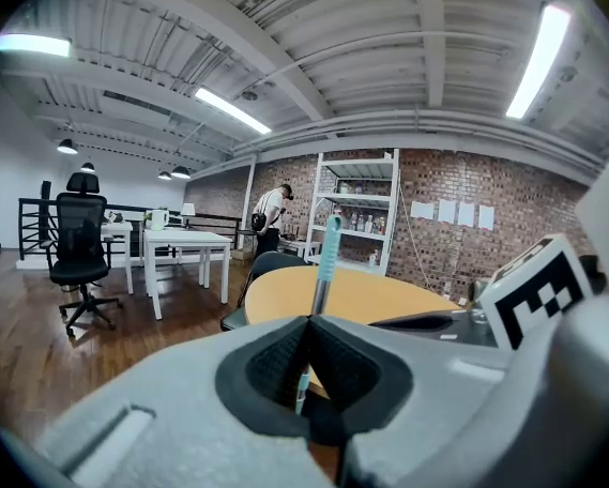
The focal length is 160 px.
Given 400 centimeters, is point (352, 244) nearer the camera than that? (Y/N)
Y.
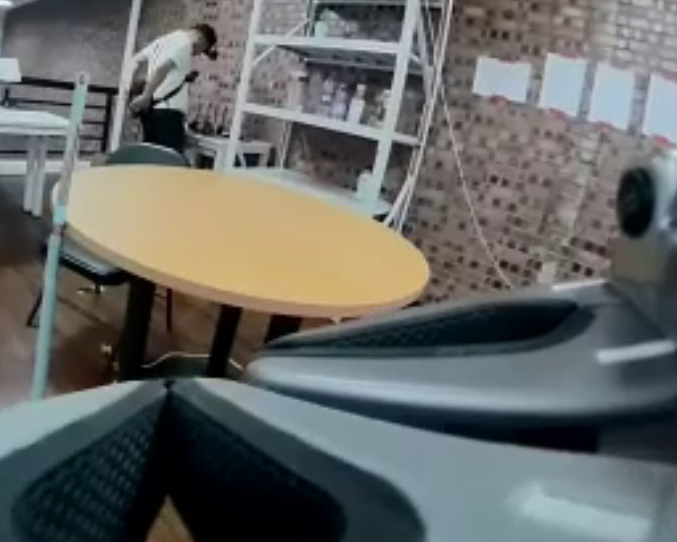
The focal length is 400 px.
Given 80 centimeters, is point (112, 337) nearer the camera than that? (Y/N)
N.
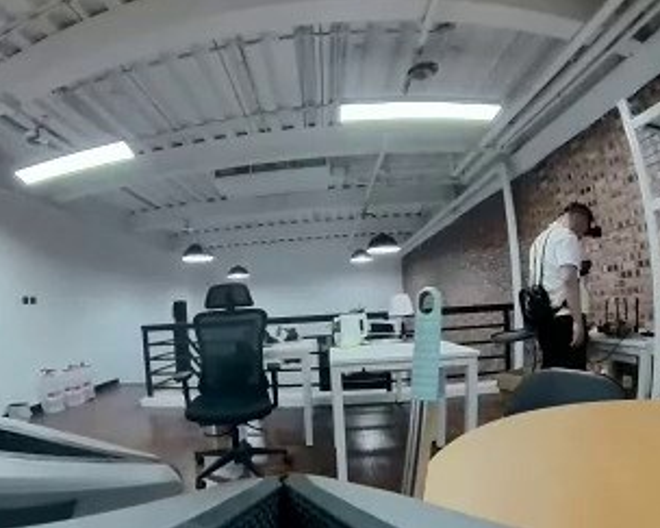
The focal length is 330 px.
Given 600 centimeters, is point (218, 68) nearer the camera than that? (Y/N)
Y.
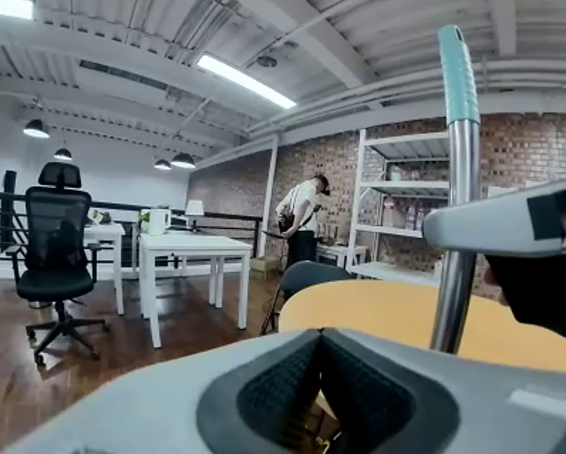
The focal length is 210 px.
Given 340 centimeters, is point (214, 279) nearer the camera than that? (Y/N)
Y.
